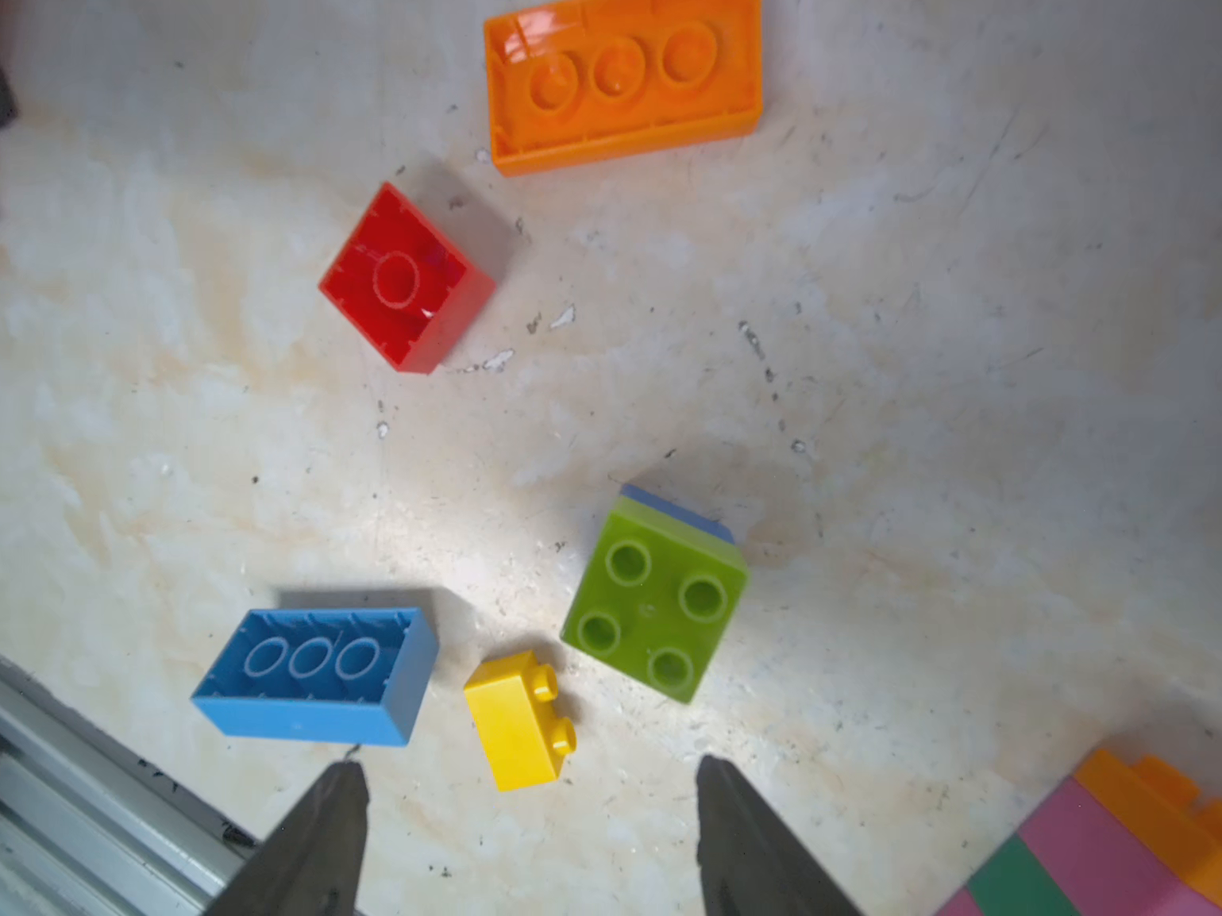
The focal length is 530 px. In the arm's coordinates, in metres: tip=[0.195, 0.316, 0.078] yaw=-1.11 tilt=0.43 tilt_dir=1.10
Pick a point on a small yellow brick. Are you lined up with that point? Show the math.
Small yellow brick: pixel (522, 720)
Going straight down, the gripper lands at: (594, 624)
Error right in the picture ≈ -0.018 m
Error up in the picture ≈ -0.022 m
Picture right, in the arm's axes = (cos(yaw), sin(yaw)) = (cos(-1.11), sin(-1.11)) = (0.445, -0.896)
Picture up, in the arm's axes = (-sin(yaw), cos(yaw)) = (0.896, 0.445)
Move = error right × picture right + error up × picture up = -0.018 × (0.445, -0.896) + (-0.022) × (0.896, 0.445) = (-0.028, 0.006) m
New position = tip + move = (0.195, 0.316) + (-0.028, 0.006) = (0.167, 0.322) m
Length of the move = √((-0.028)² + 0.006²) = 0.029 m
Lined up (within 0.02 m)? 0.029 ≥ 0.02, so no
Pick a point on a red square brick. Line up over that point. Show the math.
Red square brick: pixel (407, 277)
Going straight down, the gripper lands at: (594, 624)
Error right in the picture ≈ -0.049 m
Error up in the picture ≈ 0.091 m
Picture right, in the arm's axes = (cos(yaw), sin(yaw)) = (cos(-1.11), sin(-1.11)) = (0.445, -0.896)
Picture up, in the arm's axes = (-sin(yaw), cos(yaw)) = (0.896, 0.445)
Move = error right × picture right + error up × picture up = -0.049 × (0.445, -0.896) + 0.091 × (0.896, 0.445) = (0.060, 0.084) m
New position = tip + move = (0.195, 0.316) + (0.060, 0.084) = (0.255, 0.400) m
Length of the move = √(0.060² + 0.084²) = 0.103 m
Already lined up (within 0.02 m)? 0.103 ≥ 0.02, so no
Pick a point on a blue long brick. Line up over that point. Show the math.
Blue long brick: pixel (316, 672)
Going straight down, the gripper lands at: (594, 624)
Error right in the picture ≈ -0.076 m
Error up in the picture ≈ -0.012 m
Picture right, in the arm's axes = (cos(yaw), sin(yaw)) = (cos(-1.11), sin(-1.11)) = (0.445, -0.896)
Picture up, in the arm's axes = (-sin(yaw), cos(yaw)) = (0.896, 0.445)
Move = error right × picture right + error up × picture up = -0.076 × (0.445, -0.896) + (-0.012) × (0.896, 0.445) = (-0.045, 0.063) m
New position = tip + move = (0.195, 0.316) + (-0.045, 0.063) = (0.150, 0.379) m
Length of the move = √((-0.045)² + 0.063²) = 0.077 m
Already lined up (within 0.02 m)? 0.077 ≥ 0.02, so no
